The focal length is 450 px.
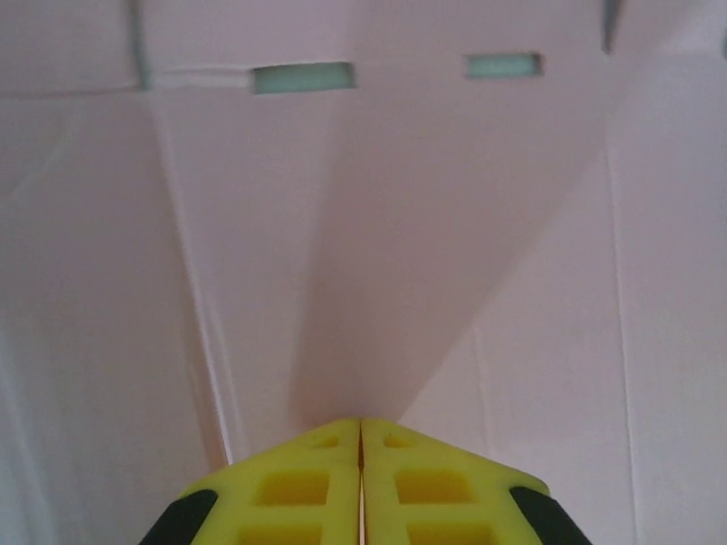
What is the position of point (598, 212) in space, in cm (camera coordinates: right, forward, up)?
(6.0, 11.0, 1.5)

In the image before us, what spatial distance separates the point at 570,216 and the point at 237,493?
0.307 feet

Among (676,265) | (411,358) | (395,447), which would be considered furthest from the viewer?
(676,265)

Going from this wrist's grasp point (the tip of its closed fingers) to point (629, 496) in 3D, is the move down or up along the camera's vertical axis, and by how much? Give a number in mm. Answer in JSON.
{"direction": "down", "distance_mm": 26}

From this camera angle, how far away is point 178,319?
0.273ft

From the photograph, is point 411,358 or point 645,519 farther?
point 645,519

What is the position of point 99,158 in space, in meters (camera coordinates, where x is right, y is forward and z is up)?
(-0.045, 0.077, 0.020)

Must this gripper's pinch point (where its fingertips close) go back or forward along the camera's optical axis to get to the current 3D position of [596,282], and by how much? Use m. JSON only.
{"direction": "forward", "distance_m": 0.019}

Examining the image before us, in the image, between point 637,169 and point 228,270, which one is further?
point 637,169

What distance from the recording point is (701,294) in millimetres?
123

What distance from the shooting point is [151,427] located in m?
0.083

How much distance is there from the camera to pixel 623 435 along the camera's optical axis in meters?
0.118

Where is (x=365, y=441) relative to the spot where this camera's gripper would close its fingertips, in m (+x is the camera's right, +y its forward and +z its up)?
(0.001, -0.015, 0.006)

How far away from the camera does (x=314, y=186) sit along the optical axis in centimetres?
8.9

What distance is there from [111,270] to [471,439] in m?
0.085

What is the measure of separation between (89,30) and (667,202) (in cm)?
13.6

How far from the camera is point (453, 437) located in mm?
103

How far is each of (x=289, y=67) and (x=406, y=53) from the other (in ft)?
0.082

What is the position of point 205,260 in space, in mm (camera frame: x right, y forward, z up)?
(-29, 84, 3)

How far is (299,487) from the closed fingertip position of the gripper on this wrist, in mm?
23

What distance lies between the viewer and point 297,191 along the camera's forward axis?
0.088 meters

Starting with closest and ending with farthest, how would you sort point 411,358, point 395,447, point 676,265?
1. point 395,447
2. point 411,358
3. point 676,265

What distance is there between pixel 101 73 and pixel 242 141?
0.084 feet

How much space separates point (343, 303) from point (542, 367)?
0.175 feet

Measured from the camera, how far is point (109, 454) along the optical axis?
0.267ft

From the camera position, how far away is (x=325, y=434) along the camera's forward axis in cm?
8.2
